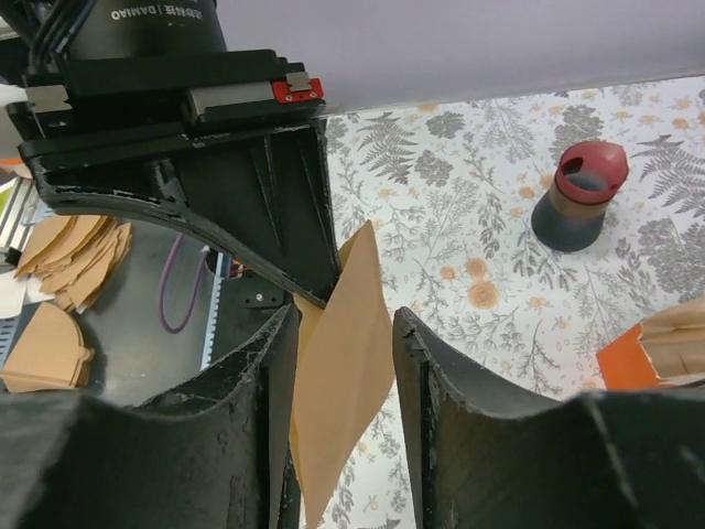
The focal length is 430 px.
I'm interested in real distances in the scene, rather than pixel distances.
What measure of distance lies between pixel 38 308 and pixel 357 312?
2.294 feet

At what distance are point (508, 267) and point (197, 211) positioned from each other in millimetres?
508

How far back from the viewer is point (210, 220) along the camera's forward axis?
0.165m

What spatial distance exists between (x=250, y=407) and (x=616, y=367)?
0.504 meters

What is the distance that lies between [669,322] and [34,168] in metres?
0.494

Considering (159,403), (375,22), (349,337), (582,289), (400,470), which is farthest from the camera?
(375,22)

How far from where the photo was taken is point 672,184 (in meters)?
0.596

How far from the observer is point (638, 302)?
1.765 ft

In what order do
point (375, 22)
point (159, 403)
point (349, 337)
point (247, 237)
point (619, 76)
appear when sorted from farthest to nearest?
1. point (619, 76)
2. point (375, 22)
3. point (349, 337)
4. point (247, 237)
5. point (159, 403)

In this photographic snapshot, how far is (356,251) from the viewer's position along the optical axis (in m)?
0.200

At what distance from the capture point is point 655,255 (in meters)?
0.558

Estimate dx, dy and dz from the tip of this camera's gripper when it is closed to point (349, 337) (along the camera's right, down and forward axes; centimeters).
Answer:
(0.2, 1.6, 5.6)

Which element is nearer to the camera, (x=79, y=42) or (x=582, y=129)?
(x=79, y=42)

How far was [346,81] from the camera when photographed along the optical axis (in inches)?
29.86

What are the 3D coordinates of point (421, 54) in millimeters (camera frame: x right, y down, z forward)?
(117, -349, 709)

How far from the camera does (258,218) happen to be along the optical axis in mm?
176

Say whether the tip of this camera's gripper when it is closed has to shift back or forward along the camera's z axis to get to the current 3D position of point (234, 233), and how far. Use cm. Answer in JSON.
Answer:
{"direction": "forward", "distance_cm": 2.1}

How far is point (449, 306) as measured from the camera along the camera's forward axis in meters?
0.581

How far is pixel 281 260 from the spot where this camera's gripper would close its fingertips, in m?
0.046

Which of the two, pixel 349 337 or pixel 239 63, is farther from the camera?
pixel 349 337

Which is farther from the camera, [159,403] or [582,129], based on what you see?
[582,129]

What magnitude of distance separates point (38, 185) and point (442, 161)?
0.620 m

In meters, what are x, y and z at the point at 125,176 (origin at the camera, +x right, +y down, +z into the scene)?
(-0.077, -0.030, 0.146)

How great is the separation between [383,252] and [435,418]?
1.835ft

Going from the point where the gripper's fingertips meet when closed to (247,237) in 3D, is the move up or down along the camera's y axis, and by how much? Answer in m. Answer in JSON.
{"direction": "up", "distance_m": 0.029}

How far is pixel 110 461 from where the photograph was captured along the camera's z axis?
0.038m

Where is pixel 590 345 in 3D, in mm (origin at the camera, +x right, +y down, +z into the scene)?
(296, 98, 527)
